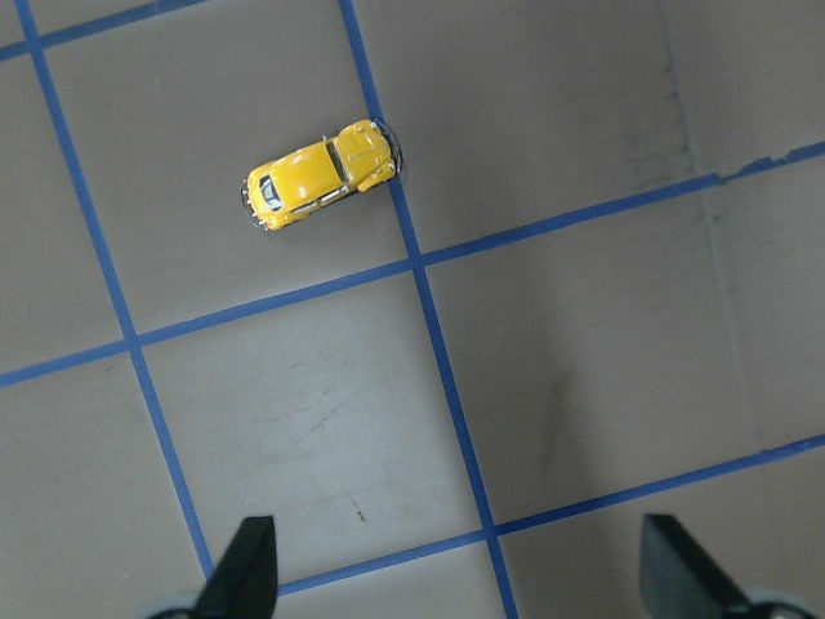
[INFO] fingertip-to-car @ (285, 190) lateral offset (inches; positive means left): 4.3
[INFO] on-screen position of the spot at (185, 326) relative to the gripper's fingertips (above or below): above
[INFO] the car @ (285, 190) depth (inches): 17.2
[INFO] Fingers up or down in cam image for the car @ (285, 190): up
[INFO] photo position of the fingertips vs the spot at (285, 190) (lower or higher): lower
